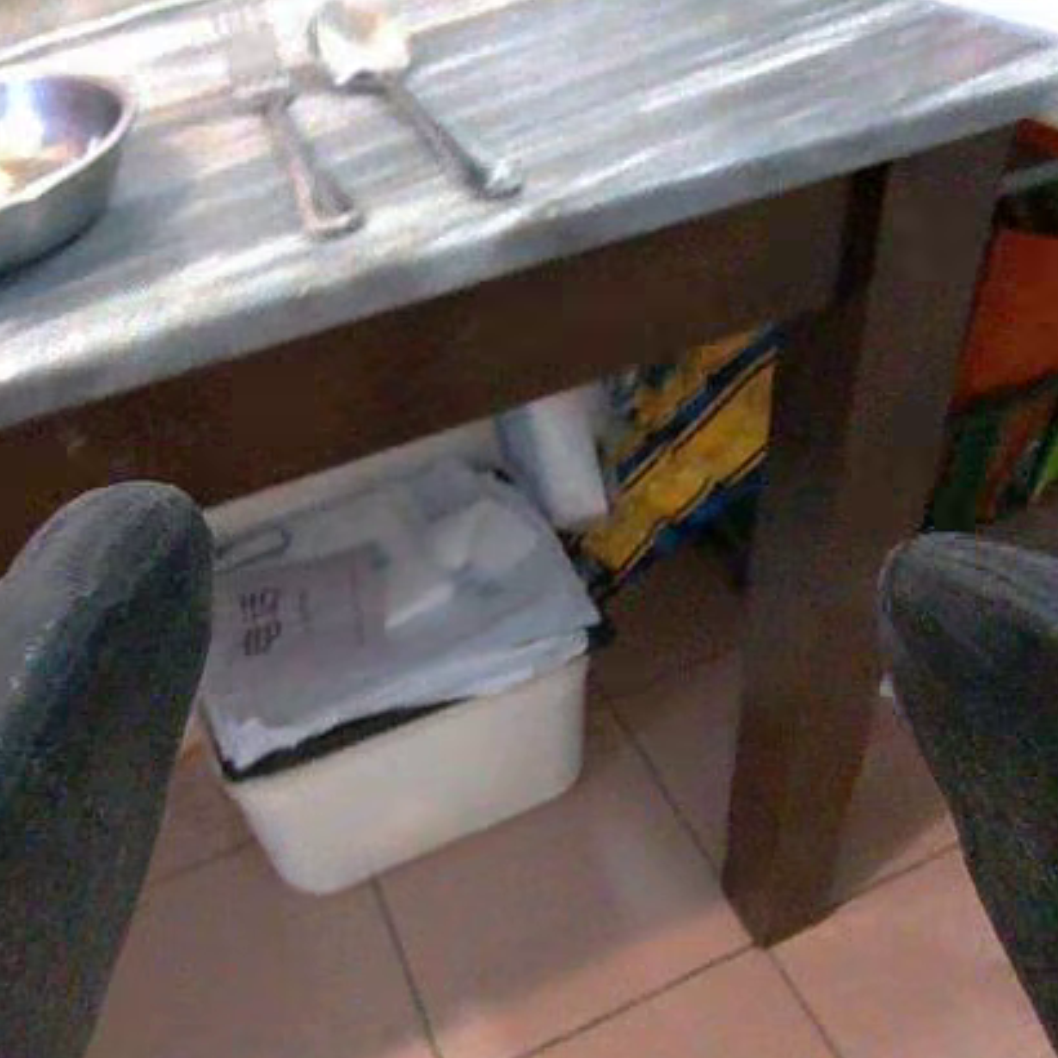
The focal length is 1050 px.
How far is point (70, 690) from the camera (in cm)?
6.9
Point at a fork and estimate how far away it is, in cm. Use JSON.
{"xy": [259, 76], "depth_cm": 43.5}
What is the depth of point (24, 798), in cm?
6.3
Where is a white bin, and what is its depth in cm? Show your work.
Position in the image: (367, 808)
Edge pixels: (263, 843), (581, 729)
Apparent span = √((581 − 263)² + (843 − 729)²) = 338 px
True span ≈ 28.3 cm
Depth = focal length × true span ÷ apparent span = 1050 × 28.3 ÷ 338 = 87.9 cm
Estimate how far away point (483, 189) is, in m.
0.346
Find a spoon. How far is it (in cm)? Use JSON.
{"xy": [362, 47], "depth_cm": 43.5}
